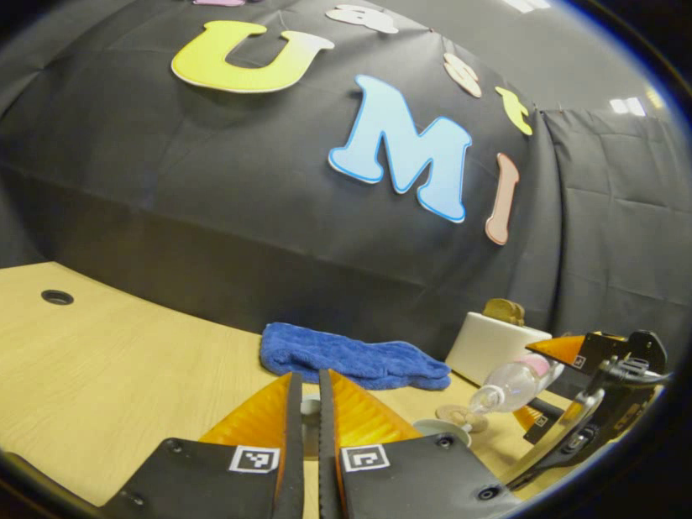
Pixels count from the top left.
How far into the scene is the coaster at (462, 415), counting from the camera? Approximately 322 mm.
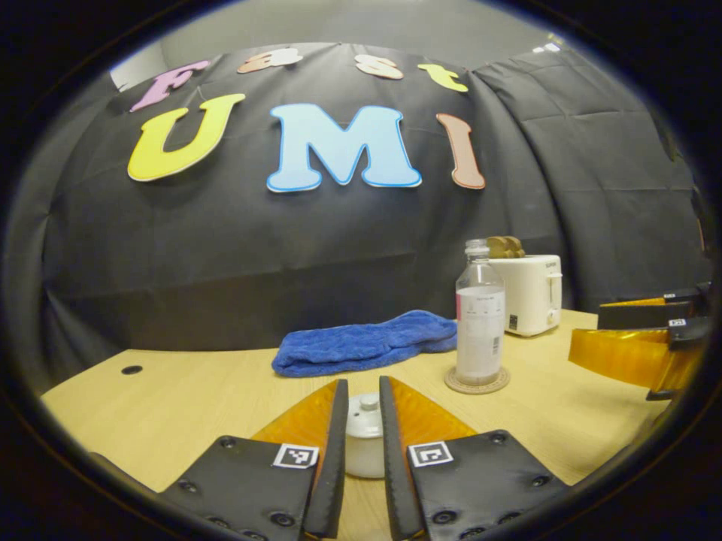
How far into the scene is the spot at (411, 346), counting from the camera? Approximately 404 mm.
